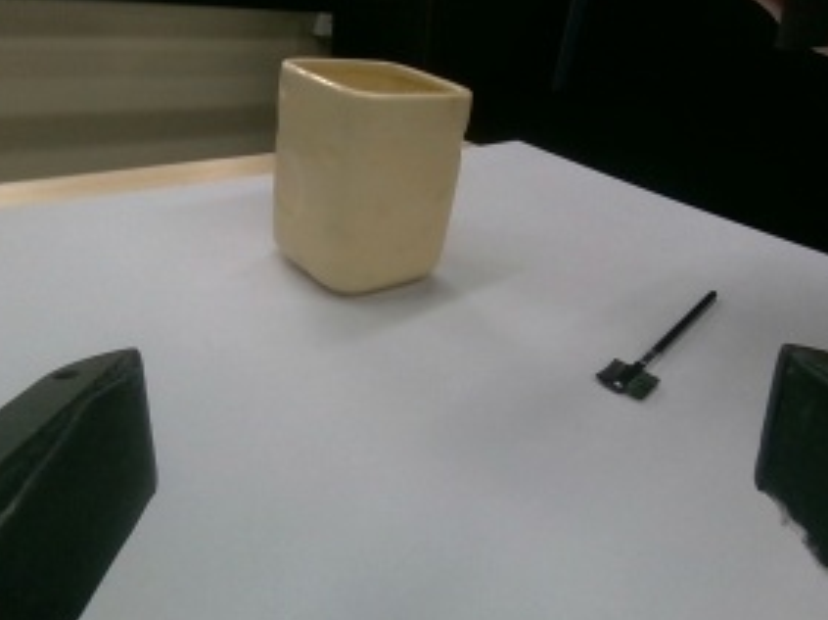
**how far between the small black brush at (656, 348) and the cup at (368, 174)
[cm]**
Roughly 18 cm

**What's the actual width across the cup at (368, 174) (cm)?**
Roughly 10 cm

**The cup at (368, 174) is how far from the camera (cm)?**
Roughly 31 cm

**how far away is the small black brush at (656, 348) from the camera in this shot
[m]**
Roughly 0.35 m

